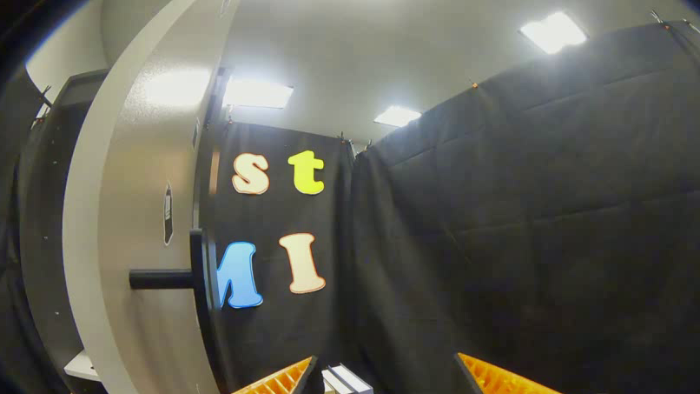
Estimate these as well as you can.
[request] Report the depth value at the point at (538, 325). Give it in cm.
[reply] Approx. 59.1 cm
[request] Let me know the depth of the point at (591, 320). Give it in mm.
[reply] Approx. 465 mm
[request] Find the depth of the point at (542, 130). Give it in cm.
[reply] Approx. 69.4 cm
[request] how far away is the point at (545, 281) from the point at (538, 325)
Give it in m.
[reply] Approx. 0.153 m
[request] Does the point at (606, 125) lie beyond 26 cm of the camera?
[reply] Yes
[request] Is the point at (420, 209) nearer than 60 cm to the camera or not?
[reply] No
